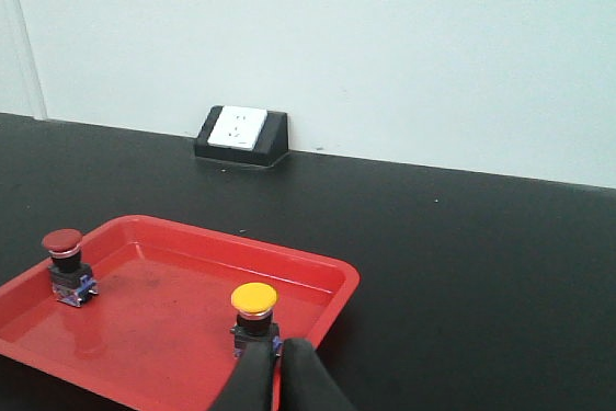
Euclidean distance the tray at (148, 345) to the yellow button switch at (252, 298):
132 millimeters.
the yellow button switch at (252, 298) est. width:
39 millimeters.
the yellow button switch at (252, 298) camera range:
453 millimeters.
